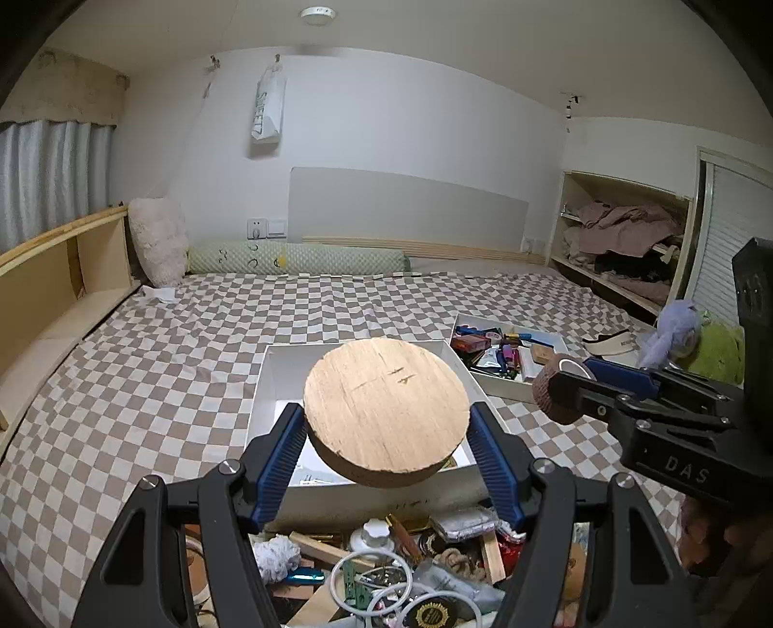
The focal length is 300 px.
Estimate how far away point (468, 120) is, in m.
1.046
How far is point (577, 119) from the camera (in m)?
1.042
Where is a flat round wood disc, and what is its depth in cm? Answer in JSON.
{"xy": [387, 411], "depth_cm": 10.7}
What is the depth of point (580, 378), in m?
0.130
